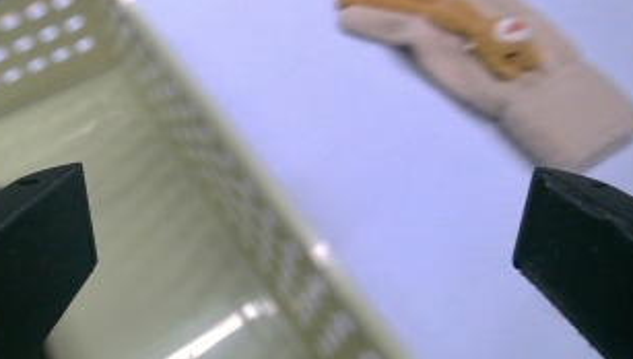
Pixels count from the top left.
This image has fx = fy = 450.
* **estimated depth of the surface at x=368, y=240:** 23.7 centimetres
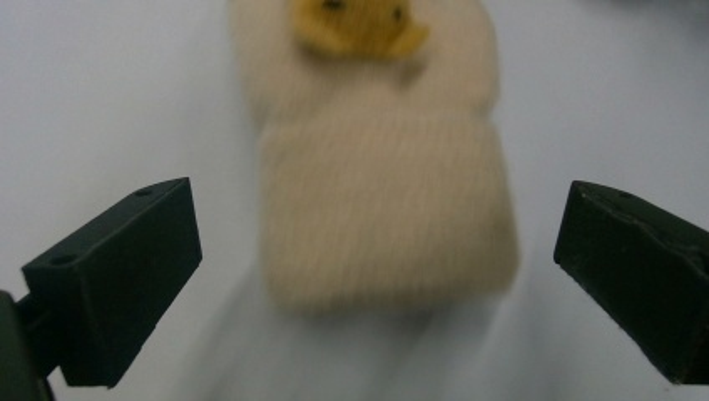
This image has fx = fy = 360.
* **estimated depth of the surface at x=54, y=69:** 15.7 centimetres
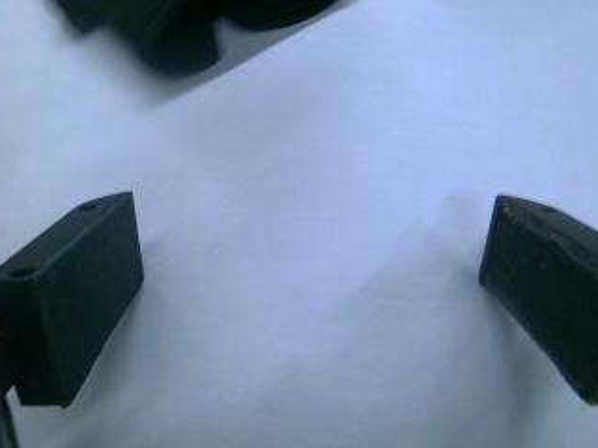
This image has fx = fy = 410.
* **estimated depth of the surface at x=483, y=361:** 9.8 centimetres
